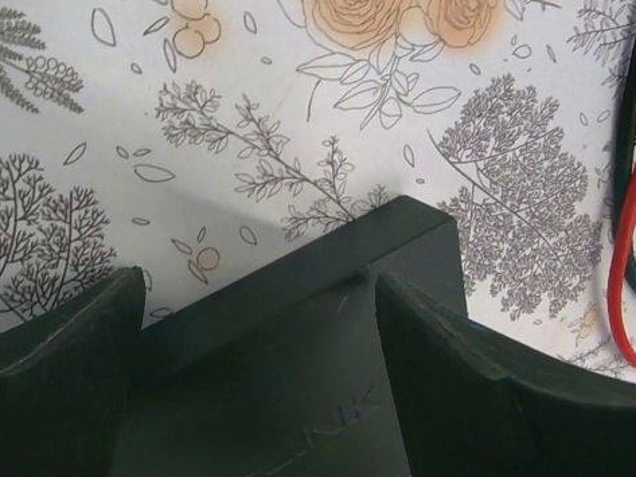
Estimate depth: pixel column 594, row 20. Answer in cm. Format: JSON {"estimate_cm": 20.5}
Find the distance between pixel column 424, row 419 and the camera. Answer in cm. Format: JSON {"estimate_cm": 11.0}
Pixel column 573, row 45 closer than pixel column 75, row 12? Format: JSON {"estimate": false}
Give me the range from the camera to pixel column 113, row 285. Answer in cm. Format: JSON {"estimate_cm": 12.4}
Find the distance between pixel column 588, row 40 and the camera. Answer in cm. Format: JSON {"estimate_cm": 20.6}
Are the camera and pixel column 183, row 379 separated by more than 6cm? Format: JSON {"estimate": true}
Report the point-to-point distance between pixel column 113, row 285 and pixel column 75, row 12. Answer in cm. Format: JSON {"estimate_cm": 6.5}
